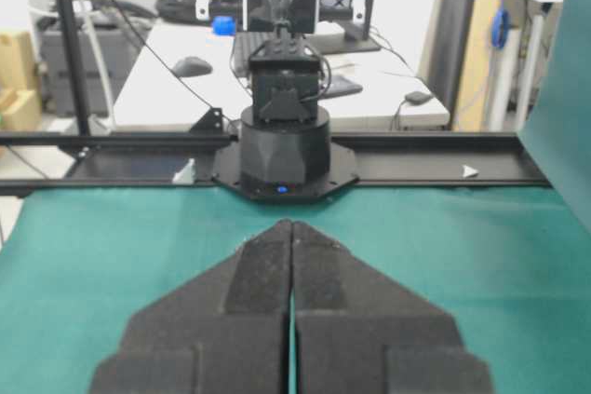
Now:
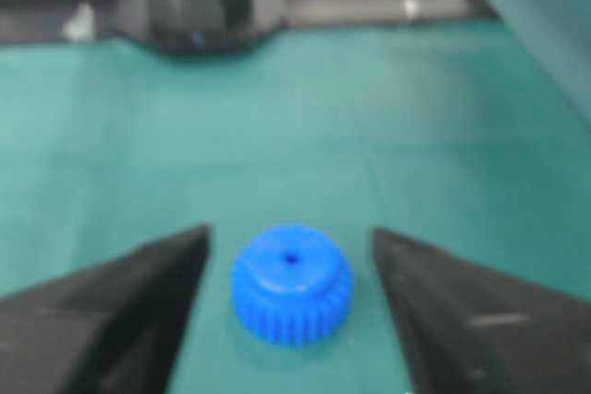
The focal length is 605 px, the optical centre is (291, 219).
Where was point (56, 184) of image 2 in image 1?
hidden
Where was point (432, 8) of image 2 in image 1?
[489, 175]
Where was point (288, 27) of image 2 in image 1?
[359, 184]
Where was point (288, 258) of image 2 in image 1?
hidden
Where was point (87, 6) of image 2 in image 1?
[188, 158]
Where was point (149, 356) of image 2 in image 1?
on the gripper
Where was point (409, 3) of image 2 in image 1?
[467, 169]
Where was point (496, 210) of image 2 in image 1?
[546, 357]
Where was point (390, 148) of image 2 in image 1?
[448, 294]
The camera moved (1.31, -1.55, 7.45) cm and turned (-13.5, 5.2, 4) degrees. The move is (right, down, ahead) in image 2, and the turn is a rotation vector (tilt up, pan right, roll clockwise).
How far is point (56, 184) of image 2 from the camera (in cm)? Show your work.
Same point in image 1: hidden, so can't triangulate
Estimated depth ≈ 50.8 cm
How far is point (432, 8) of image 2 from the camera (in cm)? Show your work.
Same point in image 1: (489, 175)
Lens distortion: small
With the camera's turn undone = (489, 175) rotated by (13.5, -5.2, -4) degrees = (429, 17)
Shift in y = 17 - 8 = 9 px, too small to triangulate
Estimated depth ≈ 76.0 cm
